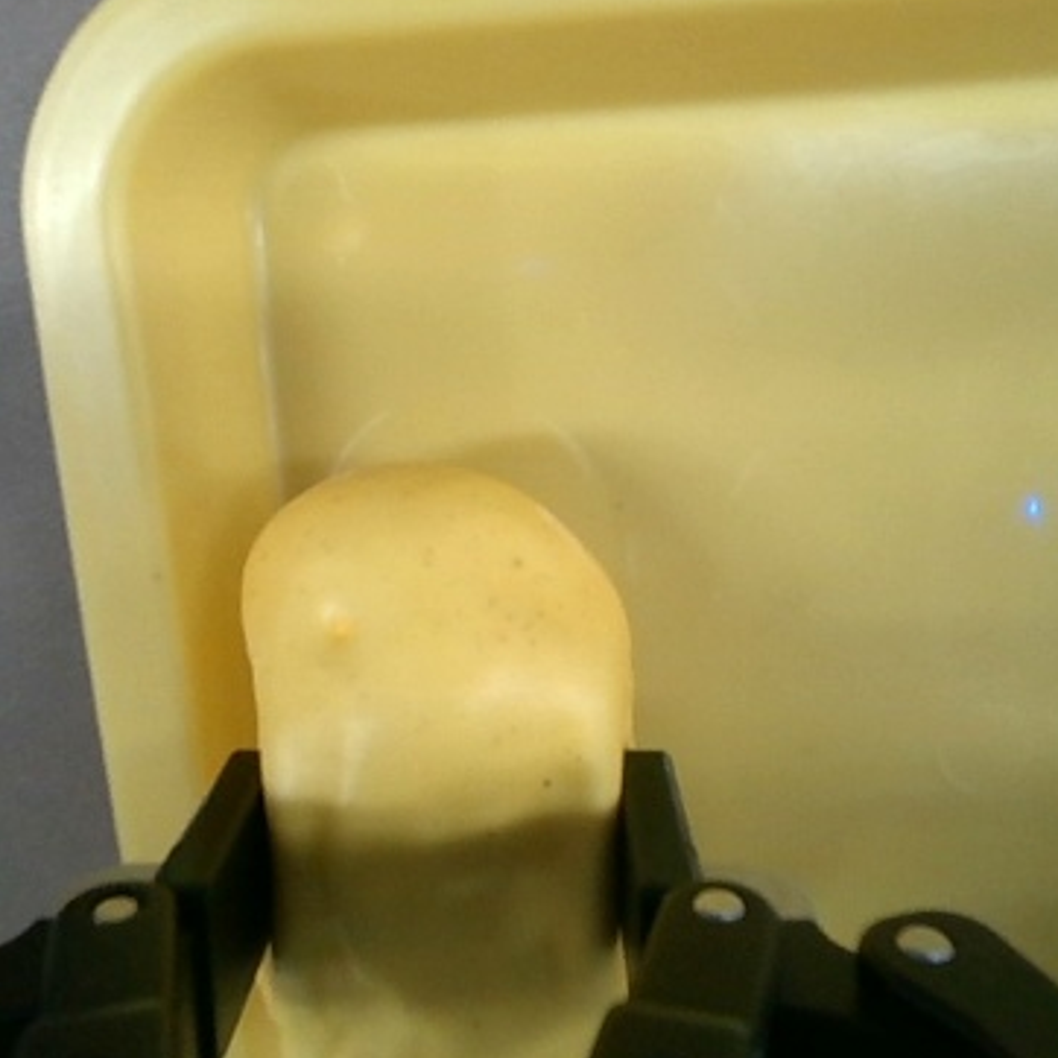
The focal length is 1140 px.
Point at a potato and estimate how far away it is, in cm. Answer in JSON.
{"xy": [436, 638], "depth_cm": 13.6}
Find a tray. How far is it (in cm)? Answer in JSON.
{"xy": [930, 258], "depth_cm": 18.5}
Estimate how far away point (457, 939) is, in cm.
13.1
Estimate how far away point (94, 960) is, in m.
0.107
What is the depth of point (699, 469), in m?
0.193
